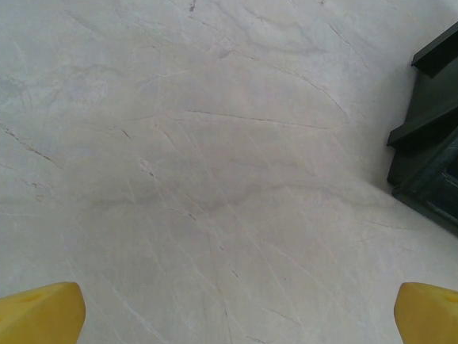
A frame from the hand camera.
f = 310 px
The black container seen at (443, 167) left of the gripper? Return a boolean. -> false
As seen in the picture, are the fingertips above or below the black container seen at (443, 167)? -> below
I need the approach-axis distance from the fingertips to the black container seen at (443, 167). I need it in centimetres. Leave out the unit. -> 9.0
